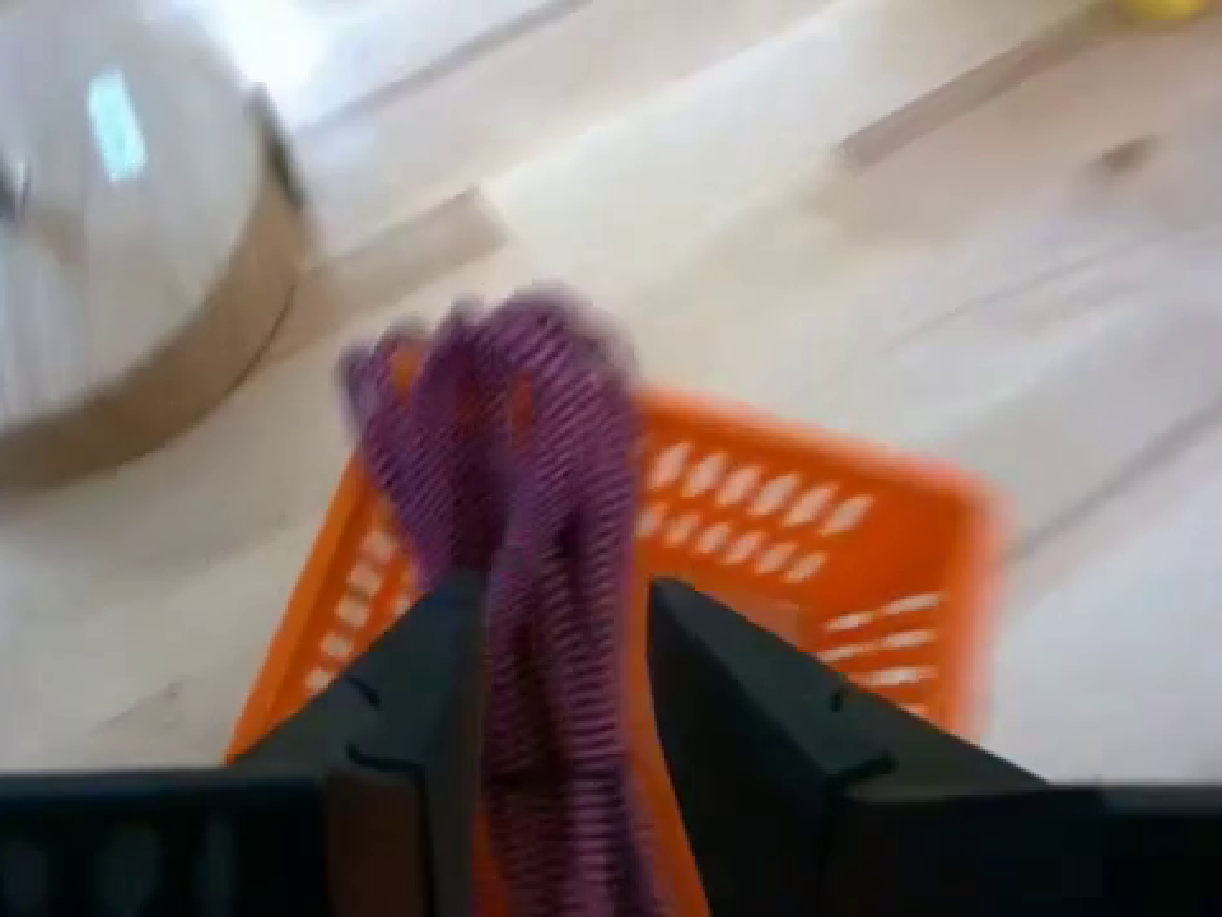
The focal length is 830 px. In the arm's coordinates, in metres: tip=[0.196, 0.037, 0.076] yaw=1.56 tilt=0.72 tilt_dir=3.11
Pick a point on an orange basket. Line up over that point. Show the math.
Orange basket: pixel (851, 556)
Going straight down, the gripper lands at: (558, 645)
Error right in the picture ≈ 0.070 m
Error up in the picture ≈ 0.027 m
Picture right, in the arm's axes = (cos(yaw), sin(yaw)) = (cos(1.56), sin(1.56)) = (0.011, 1.000)
Picture up, in the arm's axes = (-sin(yaw), cos(yaw)) = (-1.000, 0.011)
Move = error right · picture right + error up · picture up = 0.070 · (0.011, 1.000) + 0.027 · (-1.000, 0.011) = (-0.026, 0.070) m
Goal = tip + move = (0.196, 0.037) + (-0.026, 0.070) = (0.170, 0.107) m
Distance to move = √((-0.026)² + 0.070²) = 0.075 m
Lined up before the move (within 0.02 m)? 0.075 ≥ 0.02, so no
